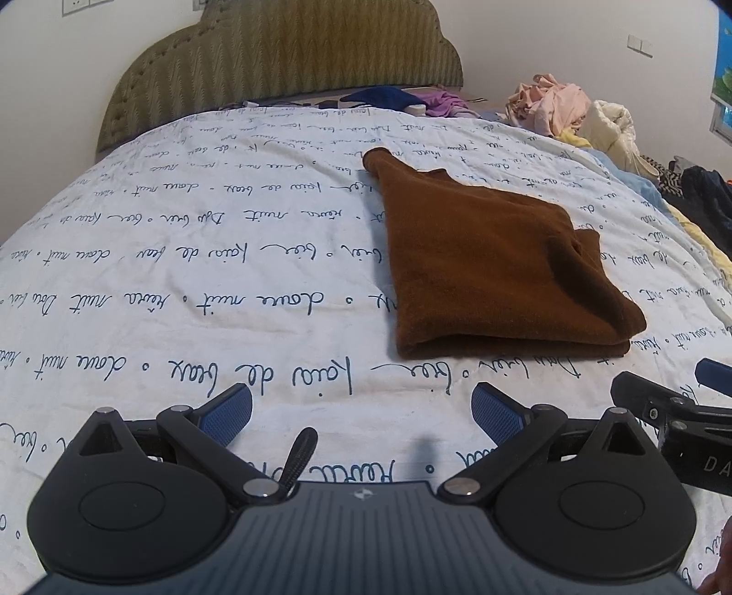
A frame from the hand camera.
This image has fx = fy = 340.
[request] Where in the image do you see a white quilt, and how far from the camera (in mm)?
[reply] [183, 284], 250 millimeters
[request] Is it more than 400 millimeters from the camera to pixel [448, 294]?
[reply] nope
[request] how far away is the folded brown knit garment near [494, 270] from the camera in this shot
[reply] 245 millimeters
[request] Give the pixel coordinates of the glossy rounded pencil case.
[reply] no glossy rounded pencil case visible
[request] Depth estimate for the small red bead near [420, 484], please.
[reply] not in the image
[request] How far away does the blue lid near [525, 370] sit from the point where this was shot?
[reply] not in view
